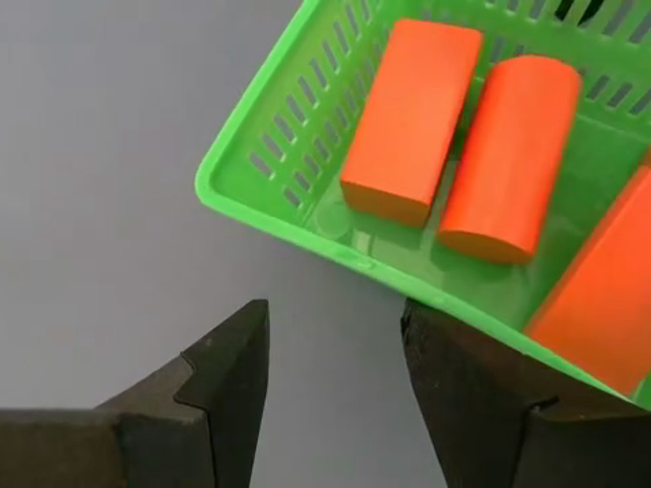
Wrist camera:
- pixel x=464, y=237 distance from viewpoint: 0.140 m
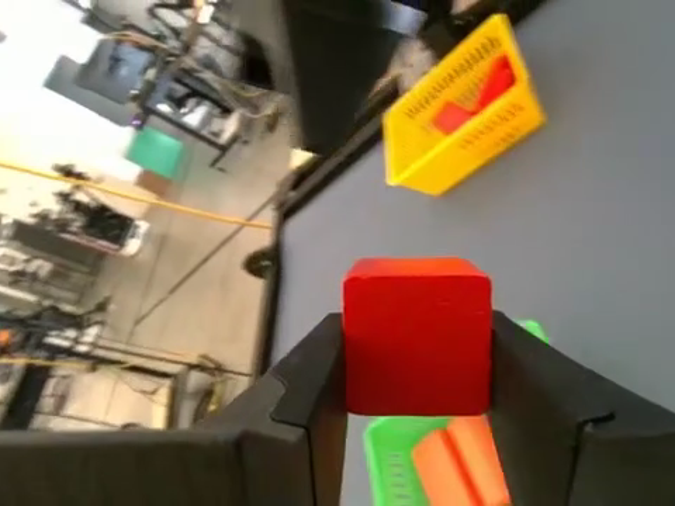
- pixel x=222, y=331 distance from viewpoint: 3.077 m
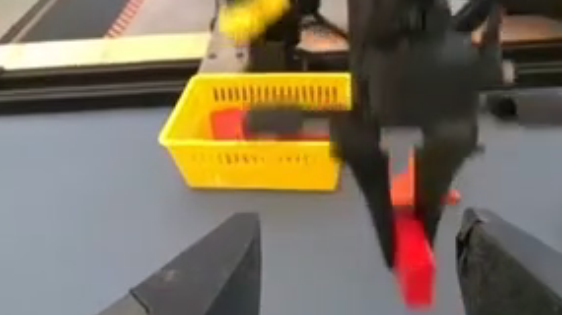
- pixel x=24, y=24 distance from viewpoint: 2.985 m
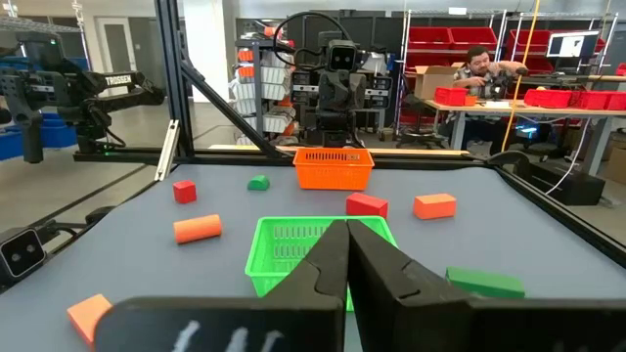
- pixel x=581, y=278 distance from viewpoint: 0.370 m
